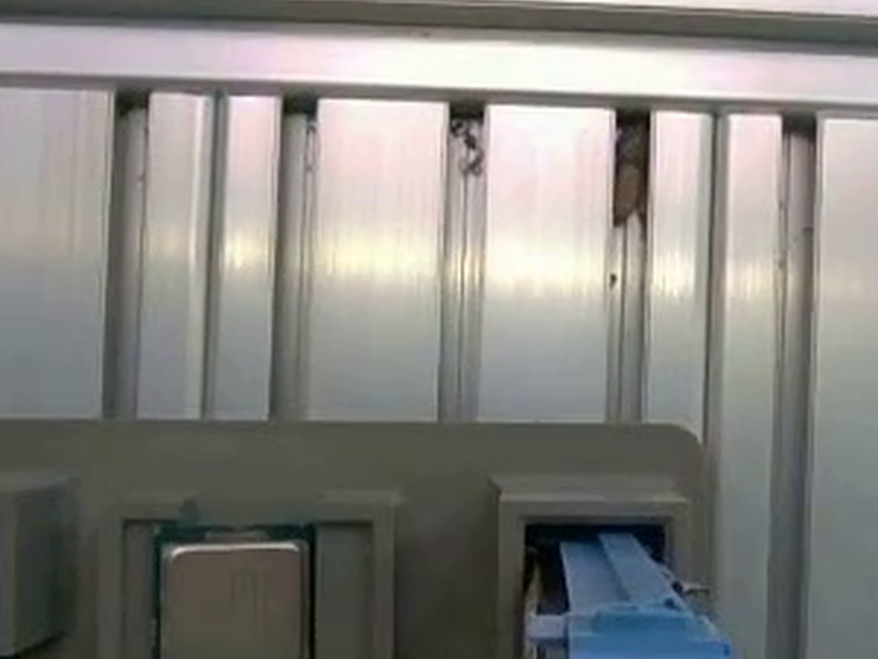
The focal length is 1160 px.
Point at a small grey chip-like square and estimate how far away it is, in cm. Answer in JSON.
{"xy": [237, 593], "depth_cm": 25.5}
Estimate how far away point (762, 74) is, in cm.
28.0
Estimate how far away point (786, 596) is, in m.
0.279
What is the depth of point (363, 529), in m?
0.260
